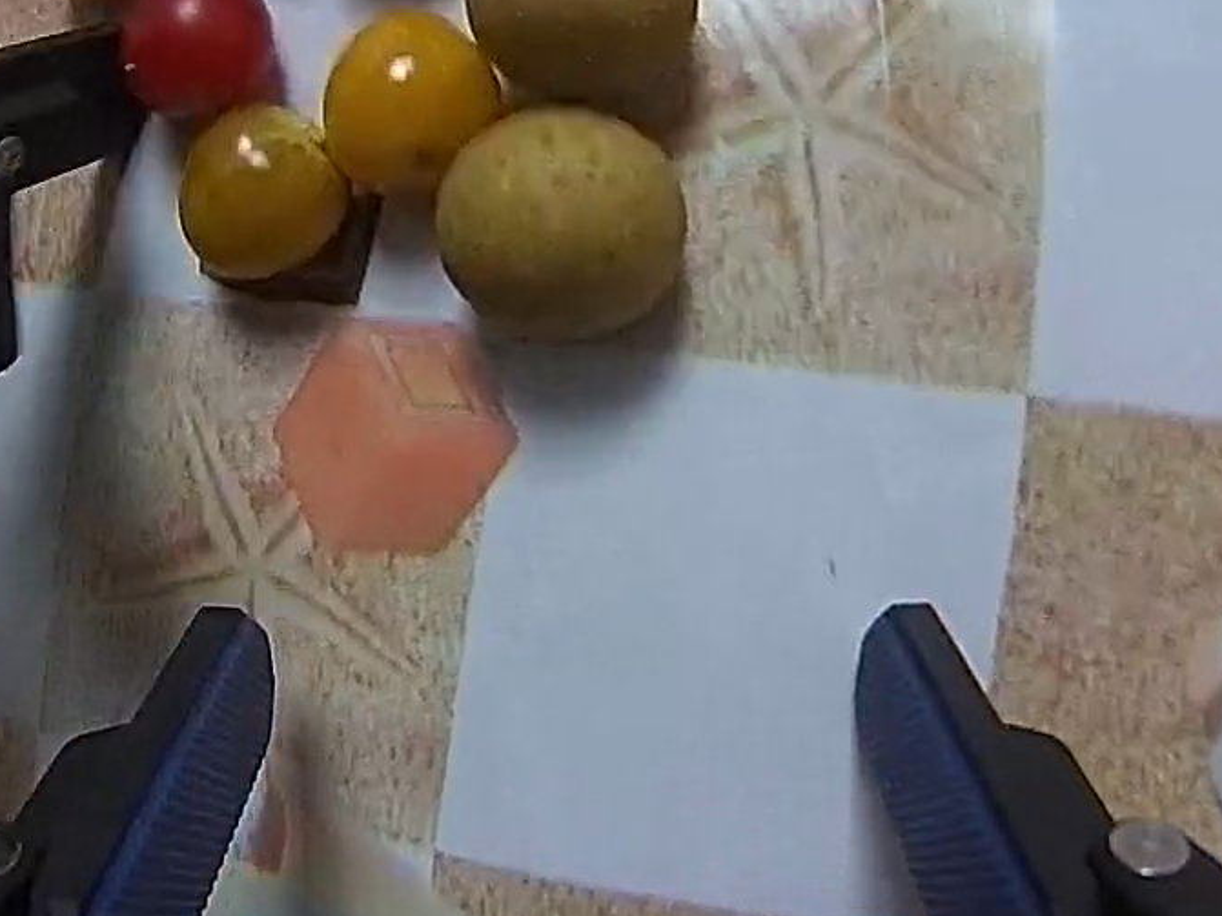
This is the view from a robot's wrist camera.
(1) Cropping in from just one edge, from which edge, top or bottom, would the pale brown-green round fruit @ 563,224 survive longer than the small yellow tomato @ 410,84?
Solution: top
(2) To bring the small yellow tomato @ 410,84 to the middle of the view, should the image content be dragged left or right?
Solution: right
